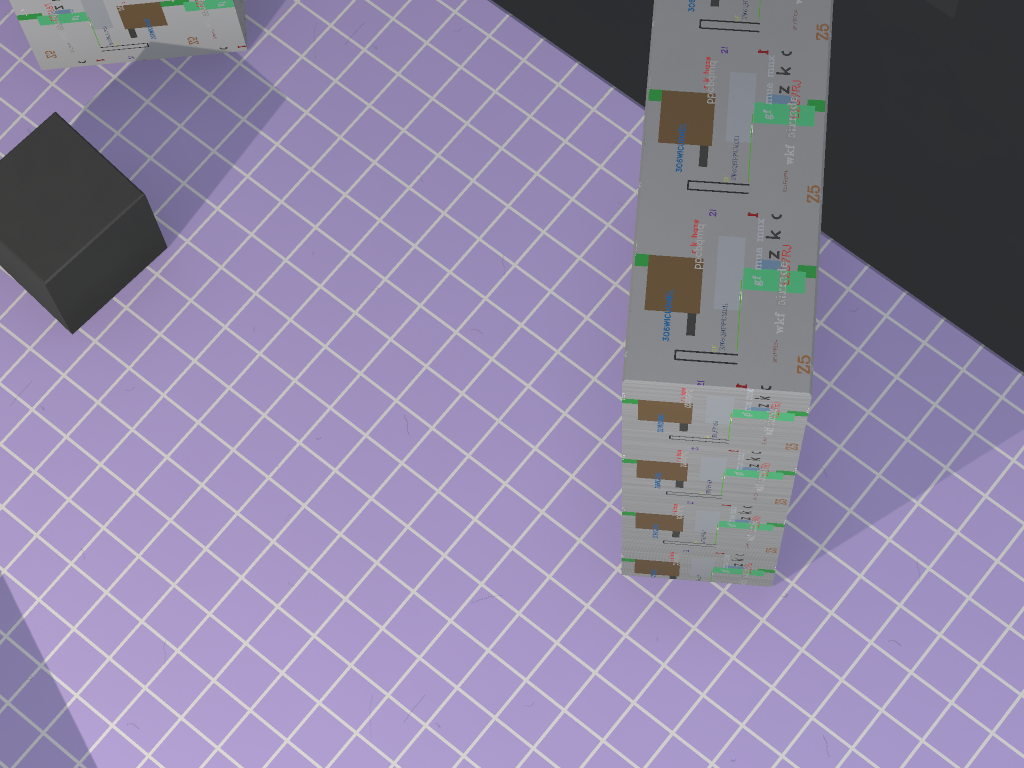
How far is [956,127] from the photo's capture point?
121.5 cm

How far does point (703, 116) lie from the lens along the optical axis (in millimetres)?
786

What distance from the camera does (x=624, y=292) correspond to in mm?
994

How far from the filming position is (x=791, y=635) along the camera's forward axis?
0.941 m

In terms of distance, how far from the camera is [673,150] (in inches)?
30.78

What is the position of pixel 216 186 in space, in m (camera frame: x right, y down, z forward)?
(-0.122, -0.081, 1.018)

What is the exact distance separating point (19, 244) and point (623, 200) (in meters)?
0.242

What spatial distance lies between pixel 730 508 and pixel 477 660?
13.5cm

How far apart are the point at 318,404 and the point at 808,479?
7.69 inches

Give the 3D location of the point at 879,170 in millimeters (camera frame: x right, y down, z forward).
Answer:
(195, -113, 1311)

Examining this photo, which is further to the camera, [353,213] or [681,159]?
[353,213]

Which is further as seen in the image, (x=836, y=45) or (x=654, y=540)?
(x=836, y=45)

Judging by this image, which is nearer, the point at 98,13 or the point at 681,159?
the point at 681,159

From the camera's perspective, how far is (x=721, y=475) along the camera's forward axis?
82.9 centimetres

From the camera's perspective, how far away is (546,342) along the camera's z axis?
98.7 cm

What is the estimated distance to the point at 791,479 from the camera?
2.711 ft
